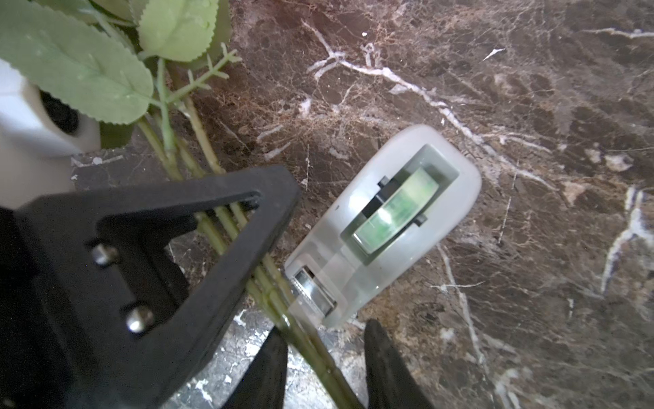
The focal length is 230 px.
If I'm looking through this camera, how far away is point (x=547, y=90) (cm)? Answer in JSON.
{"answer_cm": 17.0}

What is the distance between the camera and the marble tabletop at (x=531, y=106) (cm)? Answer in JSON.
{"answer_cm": 16.9}

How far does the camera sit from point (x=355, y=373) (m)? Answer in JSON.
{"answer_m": 0.150}

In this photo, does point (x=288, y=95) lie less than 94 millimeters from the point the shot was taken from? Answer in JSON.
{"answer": false}

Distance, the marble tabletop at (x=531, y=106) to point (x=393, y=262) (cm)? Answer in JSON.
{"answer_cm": 15.7}

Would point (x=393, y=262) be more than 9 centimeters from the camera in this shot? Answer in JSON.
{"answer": true}

